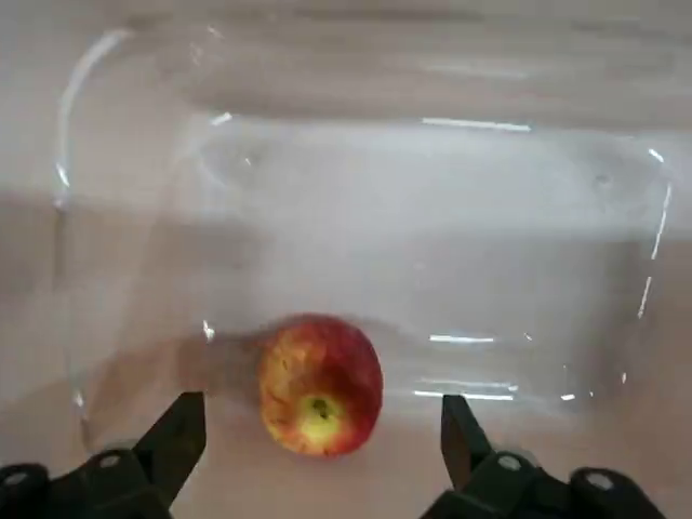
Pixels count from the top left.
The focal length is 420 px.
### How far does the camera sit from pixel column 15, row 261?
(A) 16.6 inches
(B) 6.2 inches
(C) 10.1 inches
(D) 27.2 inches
C

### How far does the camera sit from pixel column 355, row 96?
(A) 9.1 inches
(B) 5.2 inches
A

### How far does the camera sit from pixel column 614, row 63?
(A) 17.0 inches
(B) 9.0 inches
B

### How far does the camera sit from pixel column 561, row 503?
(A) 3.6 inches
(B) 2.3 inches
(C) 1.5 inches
A

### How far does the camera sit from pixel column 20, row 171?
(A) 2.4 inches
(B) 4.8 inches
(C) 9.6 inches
C

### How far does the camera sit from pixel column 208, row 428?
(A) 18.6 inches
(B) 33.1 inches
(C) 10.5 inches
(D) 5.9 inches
C

